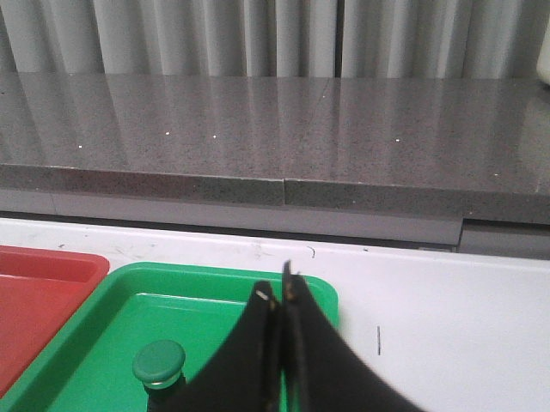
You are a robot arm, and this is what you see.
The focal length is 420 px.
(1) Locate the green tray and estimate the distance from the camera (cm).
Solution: (113,344), 42.2 centimeters
